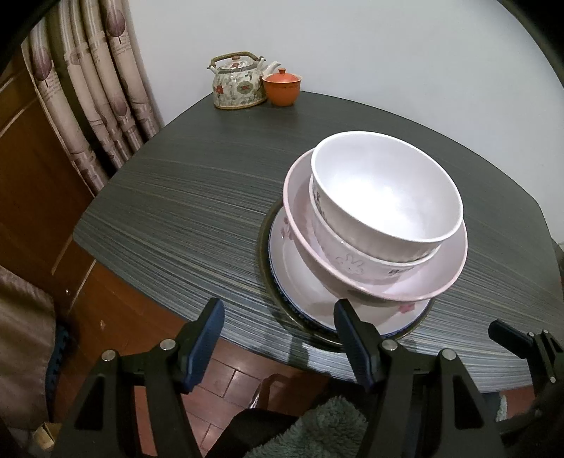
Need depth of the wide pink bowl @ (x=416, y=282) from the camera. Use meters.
0.140 meters
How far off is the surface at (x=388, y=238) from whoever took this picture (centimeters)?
9.8 centimeters
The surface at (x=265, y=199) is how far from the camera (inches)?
10.9 inches
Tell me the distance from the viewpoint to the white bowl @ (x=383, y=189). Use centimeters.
17.4 centimeters
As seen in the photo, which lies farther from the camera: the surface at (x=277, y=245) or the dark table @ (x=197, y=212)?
the dark table @ (x=197, y=212)
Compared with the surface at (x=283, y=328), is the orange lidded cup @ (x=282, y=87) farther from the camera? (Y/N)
Y
